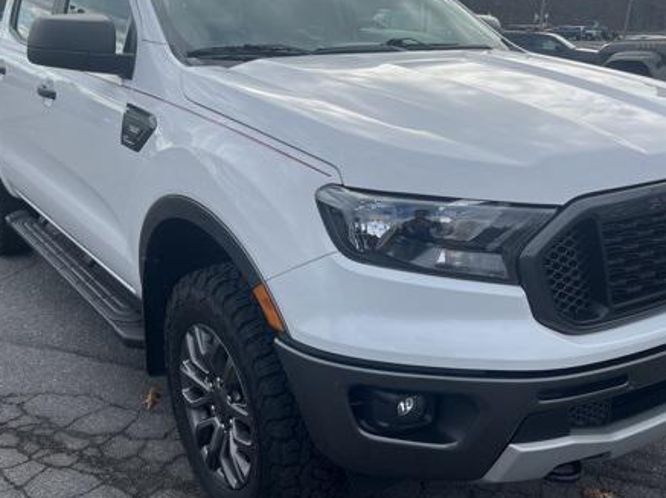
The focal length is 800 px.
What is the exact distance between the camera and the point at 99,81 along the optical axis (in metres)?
3.22

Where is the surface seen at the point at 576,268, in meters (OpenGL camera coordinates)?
(0.62, -0.05, -2.04)

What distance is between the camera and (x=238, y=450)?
2.55 meters

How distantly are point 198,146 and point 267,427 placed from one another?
34.8 inches

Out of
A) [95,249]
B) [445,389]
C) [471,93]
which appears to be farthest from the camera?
[95,249]

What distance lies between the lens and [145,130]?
284 centimetres

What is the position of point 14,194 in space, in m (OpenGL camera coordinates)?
(-1.91, 0.33, -4.81)

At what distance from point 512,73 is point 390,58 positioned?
19.1 inches

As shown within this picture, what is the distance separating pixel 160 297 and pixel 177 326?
0.29 metres

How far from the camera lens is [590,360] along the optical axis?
6.56 ft

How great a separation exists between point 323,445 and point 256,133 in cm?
89

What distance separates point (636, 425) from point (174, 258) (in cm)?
160

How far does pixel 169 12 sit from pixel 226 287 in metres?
1.22

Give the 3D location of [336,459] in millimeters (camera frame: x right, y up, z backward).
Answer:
(8, -558, -2155)

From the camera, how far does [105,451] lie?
3146 mm

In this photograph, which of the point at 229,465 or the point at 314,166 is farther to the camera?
the point at 229,465

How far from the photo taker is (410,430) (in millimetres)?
2087

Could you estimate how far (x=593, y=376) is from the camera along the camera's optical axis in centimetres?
201

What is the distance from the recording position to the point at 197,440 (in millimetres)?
2770

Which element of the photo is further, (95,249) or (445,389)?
(95,249)

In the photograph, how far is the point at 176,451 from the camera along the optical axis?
3.15 m

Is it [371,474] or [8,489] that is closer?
[371,474]

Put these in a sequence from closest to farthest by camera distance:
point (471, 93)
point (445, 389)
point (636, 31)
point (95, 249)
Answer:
1. point (445, 389)
2. point (471, 93)
3. point (95, 249)
4. point (636, 31)
